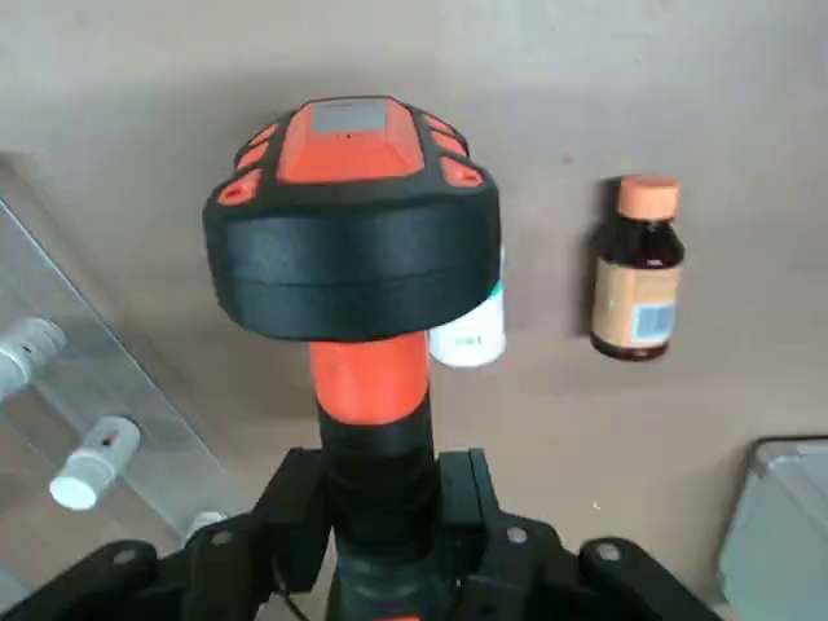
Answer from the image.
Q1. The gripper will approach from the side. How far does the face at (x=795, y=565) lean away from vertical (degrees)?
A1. 1

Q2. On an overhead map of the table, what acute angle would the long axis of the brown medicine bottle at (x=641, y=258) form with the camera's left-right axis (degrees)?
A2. 88

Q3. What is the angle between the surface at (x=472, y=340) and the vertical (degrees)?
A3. 86

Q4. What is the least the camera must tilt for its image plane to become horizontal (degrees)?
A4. 27

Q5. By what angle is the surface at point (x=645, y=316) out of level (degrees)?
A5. 6

